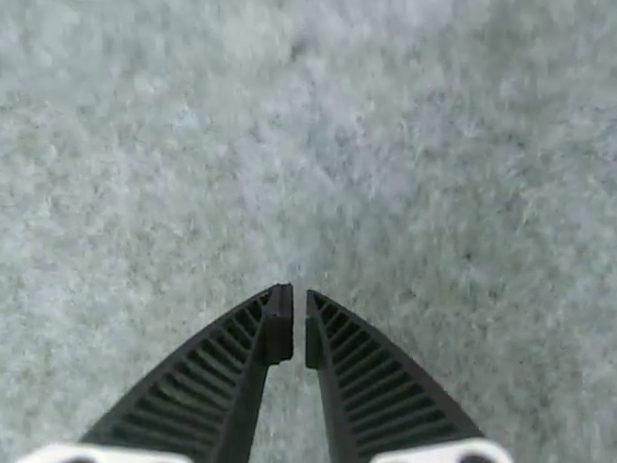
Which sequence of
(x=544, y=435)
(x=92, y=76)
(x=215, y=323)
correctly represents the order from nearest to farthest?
(x=215, y=323)
(x=544, y=435)
(x=92, y=76)

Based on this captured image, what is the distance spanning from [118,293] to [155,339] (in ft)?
0.057

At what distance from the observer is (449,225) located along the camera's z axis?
0.475ft

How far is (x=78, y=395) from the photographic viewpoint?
145mm

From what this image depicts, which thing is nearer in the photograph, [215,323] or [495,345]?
[215,323]

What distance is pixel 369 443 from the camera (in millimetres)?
82

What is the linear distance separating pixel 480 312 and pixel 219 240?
79mm

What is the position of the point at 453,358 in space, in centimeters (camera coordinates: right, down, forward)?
(4.1, 3.6, 14.0)

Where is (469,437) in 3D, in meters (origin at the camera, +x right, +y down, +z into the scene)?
(0.027, 0.034, 0.082)

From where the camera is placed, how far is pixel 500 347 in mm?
139

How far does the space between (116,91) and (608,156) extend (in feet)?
0.499

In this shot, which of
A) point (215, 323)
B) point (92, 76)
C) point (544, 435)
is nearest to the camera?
point (215, 323)

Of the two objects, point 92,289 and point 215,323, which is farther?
point 92,289

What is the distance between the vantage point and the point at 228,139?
0.153 m

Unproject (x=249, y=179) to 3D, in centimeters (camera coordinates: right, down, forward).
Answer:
(-1.8, -1.6, 15.1)

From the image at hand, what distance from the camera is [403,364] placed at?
0.100m

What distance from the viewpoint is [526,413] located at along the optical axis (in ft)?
0.447

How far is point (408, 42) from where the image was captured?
0.502ft

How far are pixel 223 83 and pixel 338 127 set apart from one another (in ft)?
0.127

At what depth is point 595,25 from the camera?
15.0cm

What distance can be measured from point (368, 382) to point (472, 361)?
54mm

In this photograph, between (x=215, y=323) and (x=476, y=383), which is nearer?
(x=215, y=323)
